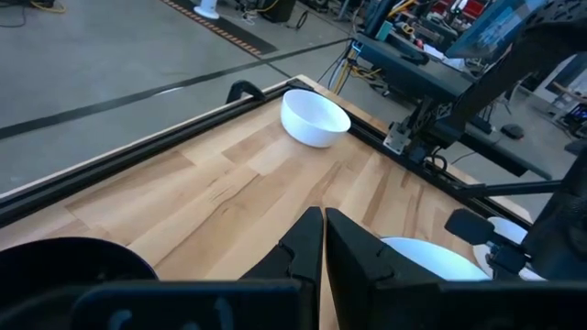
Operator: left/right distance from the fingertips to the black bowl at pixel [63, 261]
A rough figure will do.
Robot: left: 218 millimeters
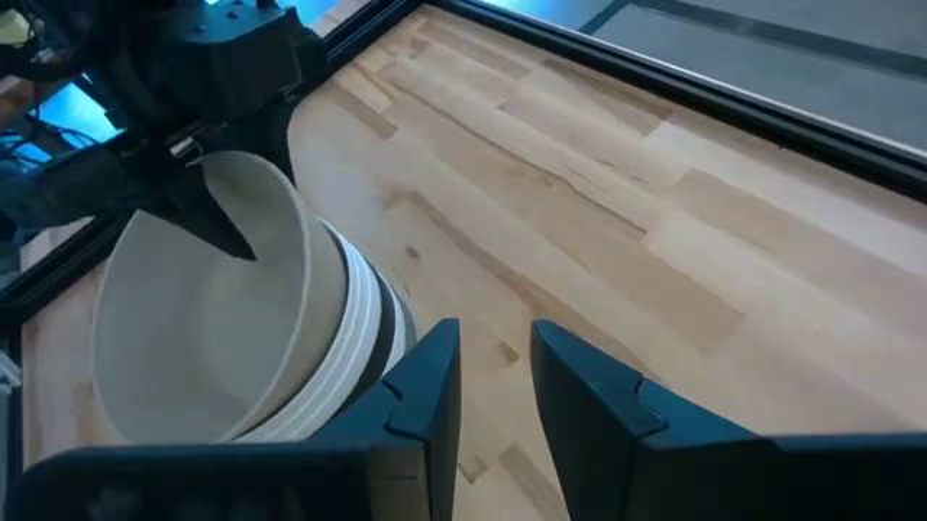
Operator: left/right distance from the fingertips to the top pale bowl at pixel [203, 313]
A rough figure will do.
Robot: left: 174 millimeters
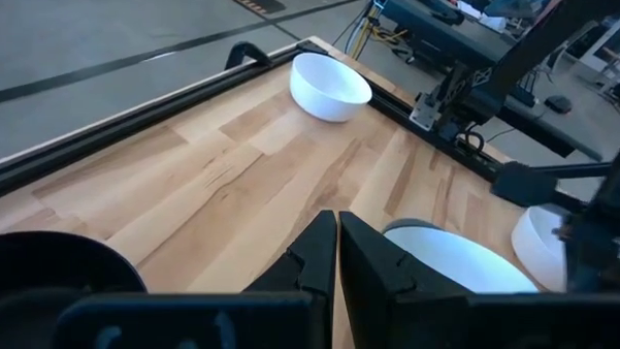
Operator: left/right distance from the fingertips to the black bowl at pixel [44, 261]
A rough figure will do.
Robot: left: 208 millimeters
